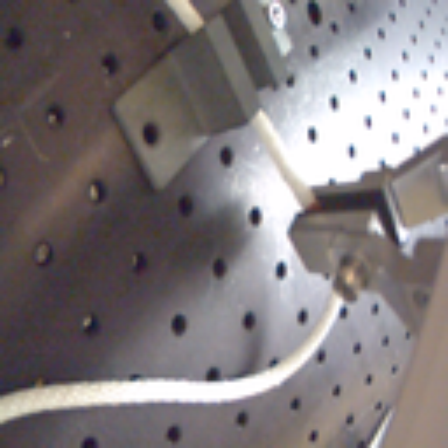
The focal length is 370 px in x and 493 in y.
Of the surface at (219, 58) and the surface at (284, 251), the surface at (219, 58) is higher.
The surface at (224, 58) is 28 millimetres above the work surface.
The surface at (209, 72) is 20 millimetres above the work surface.
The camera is 124 millimetres above the work surface.
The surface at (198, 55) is 19 millimetres above the work surface.
